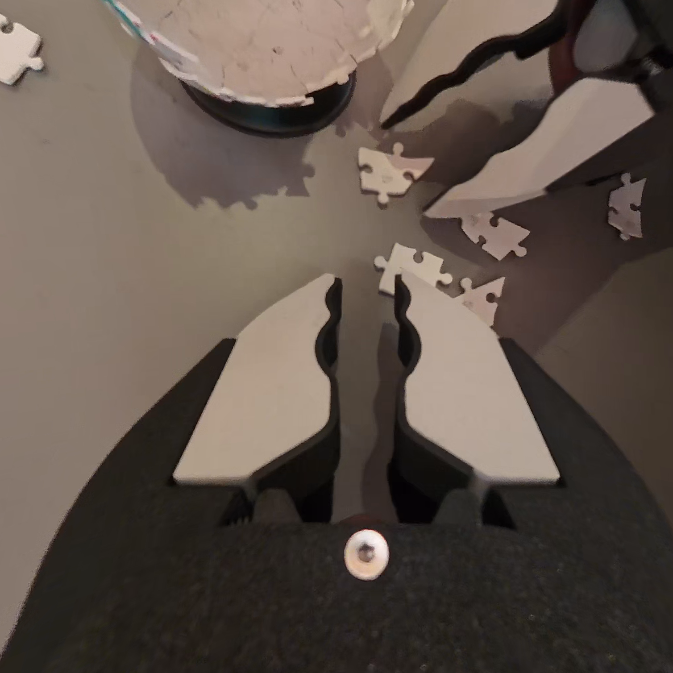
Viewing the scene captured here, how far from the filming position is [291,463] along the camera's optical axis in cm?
6.9

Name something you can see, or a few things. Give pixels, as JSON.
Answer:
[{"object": "black ring stand", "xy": [268, 112]}]

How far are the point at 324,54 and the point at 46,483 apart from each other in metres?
0.209

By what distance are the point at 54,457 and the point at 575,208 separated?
27.7cm

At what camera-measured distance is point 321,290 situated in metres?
0.114

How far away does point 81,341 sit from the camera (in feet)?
0.512

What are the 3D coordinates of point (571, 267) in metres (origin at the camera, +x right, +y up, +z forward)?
(0.135, 0.040, 0.189)

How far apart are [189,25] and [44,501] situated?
19.8 centimetres

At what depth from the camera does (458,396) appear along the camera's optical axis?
77 mm

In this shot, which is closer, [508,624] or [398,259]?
[508,624]

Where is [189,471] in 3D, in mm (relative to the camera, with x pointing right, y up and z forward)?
(-25, -23, 69)

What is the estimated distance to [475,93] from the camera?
0.194 meters

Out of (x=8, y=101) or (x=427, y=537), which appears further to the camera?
(x=8, y=101)

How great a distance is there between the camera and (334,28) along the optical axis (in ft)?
0.520

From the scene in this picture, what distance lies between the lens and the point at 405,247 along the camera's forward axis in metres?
0.178

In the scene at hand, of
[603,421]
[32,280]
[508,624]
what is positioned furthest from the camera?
[603,421]

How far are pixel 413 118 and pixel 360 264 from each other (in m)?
0.093

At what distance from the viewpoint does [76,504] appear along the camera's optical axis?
0.216 feet
